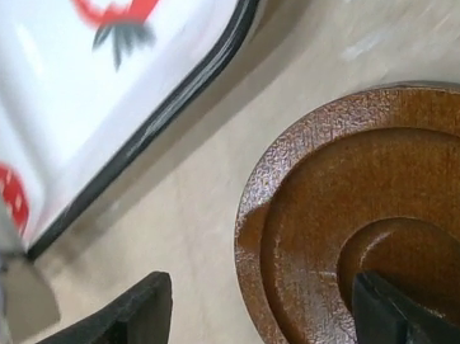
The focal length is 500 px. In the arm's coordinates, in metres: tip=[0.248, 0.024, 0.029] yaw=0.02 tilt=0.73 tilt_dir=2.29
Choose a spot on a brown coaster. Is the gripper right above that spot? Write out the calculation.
Brown coaster: pixel (445, 189)
Where the gripper would land: (276, 271)
Gap right in the image ≈ 0.048 m
Gap up in the image ≈ 0.033 m
Image right, in the arm's axes = (cos(yaw), sin(yaw)) = (cos(0.02), sin(0.02)) = (1.000, 0.020)
Image up, in the arm's axes = (-sin(yaw), cos(yaw)) = (-0.020, 1.000)
Move = gap right × image right + gap up × image up = 0.048 × (1.000, 0.020) + 0.033 × (-0.020, 1.000) = (0.047, 0.034) m
Goal = tip + move = (0.248, 0.024) + (0.047, 0.034) = (0.295, 0.058) m
Distance to move = √(0.047² + 0.034²) = 0.058 m
Lined up (within 0.02 m)? 0.058 ≥ 0.02, so no
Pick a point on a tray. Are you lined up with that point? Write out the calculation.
Tray: pixel (73, 32)
Where the gripper would land: (276, 271)
Gap right in the image ≈ -0.083 m
Gap up in the image ≈ 0.072 m
Image right, in the arm's axes = (cos(yaw), sin(yaw)) = (cos(0.02), sin(0.02)) = (1.000, 0.020)
Image up, in the arm's axes = (-sin(yaw), cos(yaw)) = (-0.020, 1.000)
Move = gap right × image right + gap up × image up = -0.083 × (1.000, 0.020) + 0.072 × (-0.020, 1.000) = (-0.084, 0.070) m
Goal = tip + move = (0.248, 0.024) + (-0.084, 0.070) = (0.164, 0.094) m
Distance to move = √((-0.084)² + 0.070²) = 0.109 m
Lined up (within 0.02 m)? 0.109 ≥ 0.02, so no
